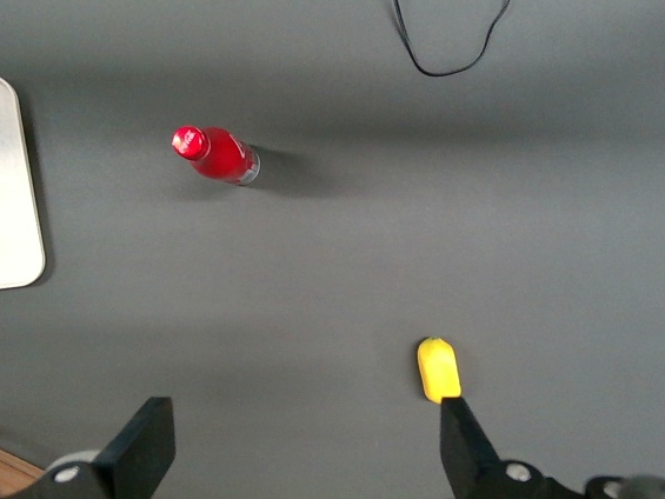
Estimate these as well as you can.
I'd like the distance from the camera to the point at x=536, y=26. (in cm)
approx. 57.9 cm
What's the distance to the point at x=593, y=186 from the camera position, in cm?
approx. 60.0 cm
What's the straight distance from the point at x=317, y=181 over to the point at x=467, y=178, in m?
approx. 0.194 m
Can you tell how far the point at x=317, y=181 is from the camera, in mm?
approx. 602 mm
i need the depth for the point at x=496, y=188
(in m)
approx. 0.600 m
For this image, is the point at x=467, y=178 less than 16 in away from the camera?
no
